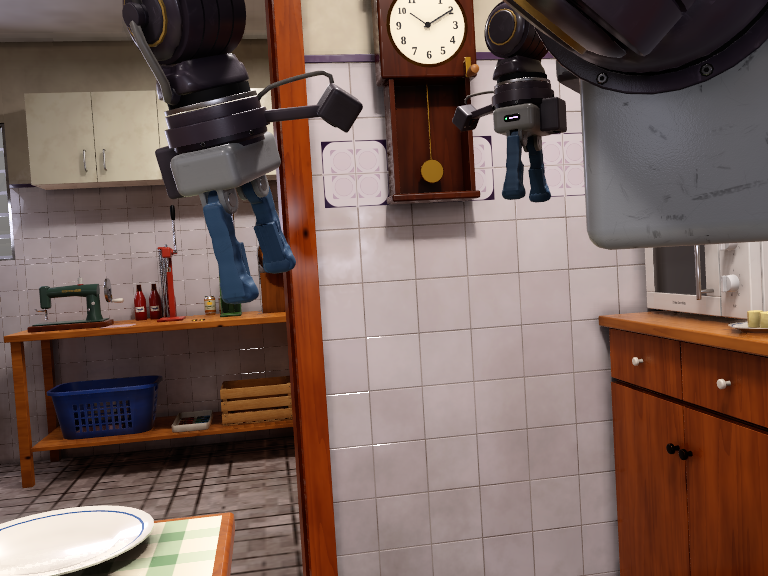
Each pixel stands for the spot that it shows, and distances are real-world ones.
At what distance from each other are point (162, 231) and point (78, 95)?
0.888m

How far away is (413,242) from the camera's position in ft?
6.676

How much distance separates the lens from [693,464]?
1725mm

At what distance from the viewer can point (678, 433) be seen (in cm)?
178.0

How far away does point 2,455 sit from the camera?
170.30 inches

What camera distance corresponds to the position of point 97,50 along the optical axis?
433.8 centimetres

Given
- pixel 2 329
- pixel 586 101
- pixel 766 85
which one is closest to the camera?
pixel 766 85

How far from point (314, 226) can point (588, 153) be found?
1673 mm

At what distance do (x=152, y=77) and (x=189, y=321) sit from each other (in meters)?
1.537

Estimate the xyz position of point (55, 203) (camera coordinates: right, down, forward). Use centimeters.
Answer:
(-194.0, -49.9, 432.7)

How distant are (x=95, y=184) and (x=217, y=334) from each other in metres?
1.123

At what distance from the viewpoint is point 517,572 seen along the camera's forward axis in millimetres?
2115

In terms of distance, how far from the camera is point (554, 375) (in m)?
2.114

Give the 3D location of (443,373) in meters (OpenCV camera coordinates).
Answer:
(0.167, 0.240, 2.060)

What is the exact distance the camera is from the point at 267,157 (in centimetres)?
51.0

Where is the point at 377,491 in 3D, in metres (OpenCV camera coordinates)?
(-0.018, 0.567, 2.041)

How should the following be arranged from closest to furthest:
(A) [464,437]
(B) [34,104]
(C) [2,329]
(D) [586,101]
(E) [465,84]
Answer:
(D) [586,101] → (E) [465,84] → (A) [464,437] → (B) [34,104] → (C) [2,329]

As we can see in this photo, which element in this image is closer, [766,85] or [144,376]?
[766,85]

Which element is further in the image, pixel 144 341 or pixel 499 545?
pixel 144 341

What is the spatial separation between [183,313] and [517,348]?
2864 millimetres

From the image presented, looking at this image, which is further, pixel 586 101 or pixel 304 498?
pixel 304 498

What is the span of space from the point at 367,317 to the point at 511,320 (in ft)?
1.359

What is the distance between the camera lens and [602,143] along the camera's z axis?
325mm
